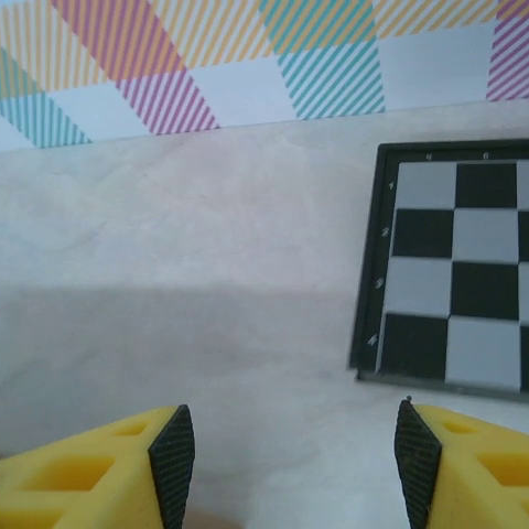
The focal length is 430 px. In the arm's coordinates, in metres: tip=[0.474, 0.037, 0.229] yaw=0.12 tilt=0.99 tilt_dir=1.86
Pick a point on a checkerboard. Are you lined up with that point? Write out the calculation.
Checkerboard: pixel (501, 287)
Where the gripper would land if lowered vertically: (380, 480)
Error right in the image ~ 0.090 m
Error up in the image ~ 0.104 m
Image right, in the arm's axes = (cos(yaw), sin(yaw)) = (cos(0.12), sin(0.12)) = (0.993, 0.120)
Image up, in the arm's axes = (-sin(yaw), cos(yaw)) = (-0.120, 0.993)
Move = error right * image right + error up * image up = 0.090 * (0.993, 0.120) + 0.104 * (-0.120, 0.993) = (0.077, 0.114) m
Goal = tip + move = (0.474, 0.037) + (0.077, 0.114) = (0.551, 0.151) m
Distance to move = sqrt(0.077**2 + 0.114**2) = 0.138 m
Lined up (within 0.02 m)? 0.138 >= 0.02, so no
